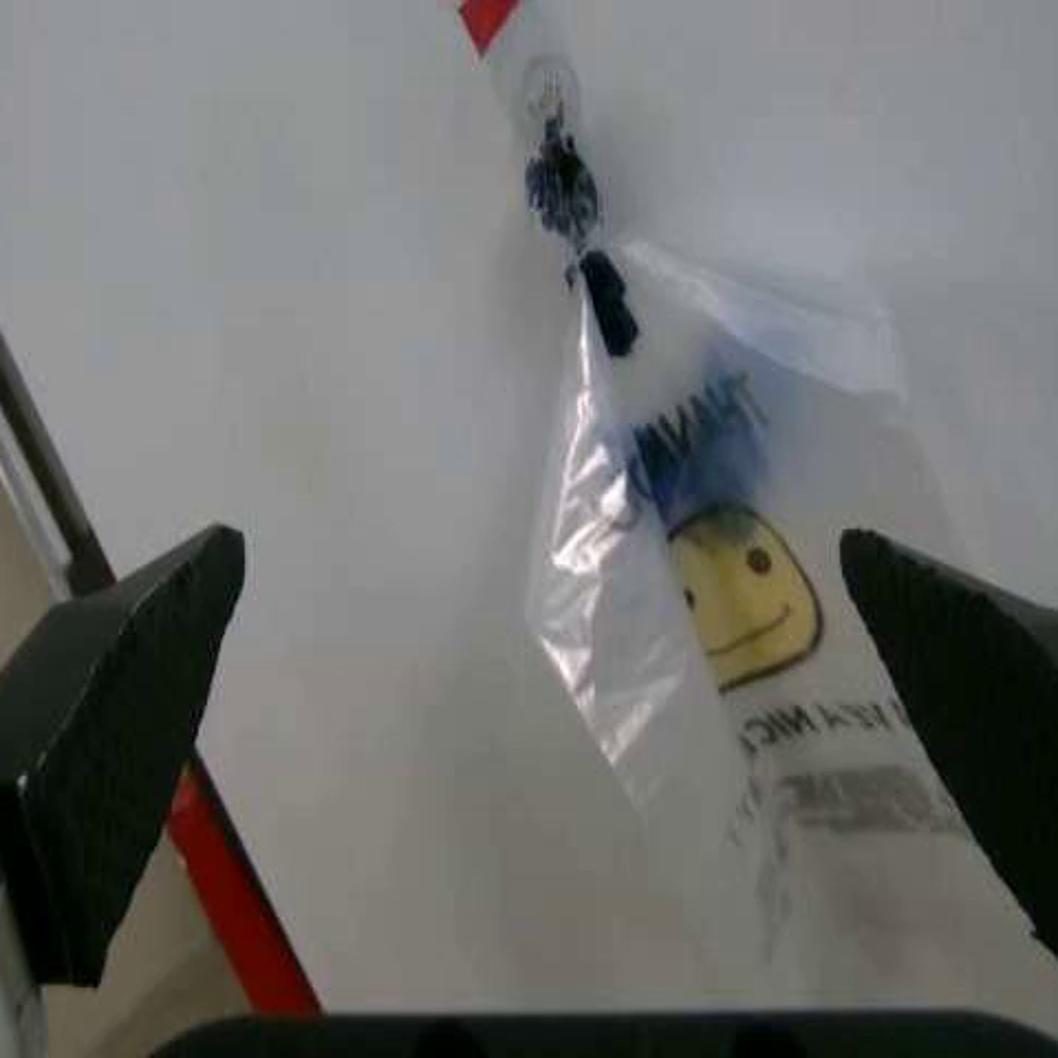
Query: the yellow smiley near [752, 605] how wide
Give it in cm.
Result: 6.9 centimetres
